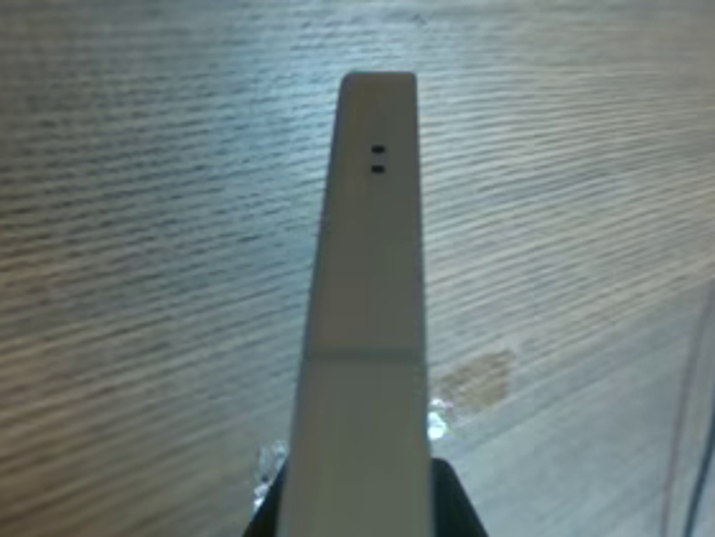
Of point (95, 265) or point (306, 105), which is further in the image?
point (306, 105)

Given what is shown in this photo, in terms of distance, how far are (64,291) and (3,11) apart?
0.150 ft

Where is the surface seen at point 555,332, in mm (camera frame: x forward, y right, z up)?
(247, 59, -19)

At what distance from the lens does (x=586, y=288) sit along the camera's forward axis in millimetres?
255

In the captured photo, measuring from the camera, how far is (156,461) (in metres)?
0.158

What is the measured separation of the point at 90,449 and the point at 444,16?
0.388 ft

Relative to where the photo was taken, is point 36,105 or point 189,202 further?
point 189,202

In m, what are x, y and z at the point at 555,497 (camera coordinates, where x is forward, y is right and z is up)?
(0.267, 0.063, -0.073)

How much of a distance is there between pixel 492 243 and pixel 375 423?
146 millimetres

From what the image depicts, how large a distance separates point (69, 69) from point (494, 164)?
11.4cm

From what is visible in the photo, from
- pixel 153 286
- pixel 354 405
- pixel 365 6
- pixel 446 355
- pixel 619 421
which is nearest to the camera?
pixel 354 405

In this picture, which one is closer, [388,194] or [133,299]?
[388,194]

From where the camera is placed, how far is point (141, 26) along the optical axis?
0.450 ft

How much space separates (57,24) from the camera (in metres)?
0.128

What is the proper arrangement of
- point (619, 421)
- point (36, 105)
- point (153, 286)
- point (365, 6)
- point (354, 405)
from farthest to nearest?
point (619, 421), point (365, 6), point (153, 286), point (36, 105), point (354, 405)

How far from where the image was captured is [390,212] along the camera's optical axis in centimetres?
9.9

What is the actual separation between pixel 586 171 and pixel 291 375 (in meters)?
0.116

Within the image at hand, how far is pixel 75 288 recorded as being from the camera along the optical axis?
0.457 ft

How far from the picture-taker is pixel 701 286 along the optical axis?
0.314m

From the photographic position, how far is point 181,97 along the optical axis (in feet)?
0.477

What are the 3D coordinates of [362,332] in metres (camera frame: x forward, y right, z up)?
(0.084, 0.001, -0.006)

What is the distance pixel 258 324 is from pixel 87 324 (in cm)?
3.7

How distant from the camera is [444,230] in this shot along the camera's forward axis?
7.95 inches
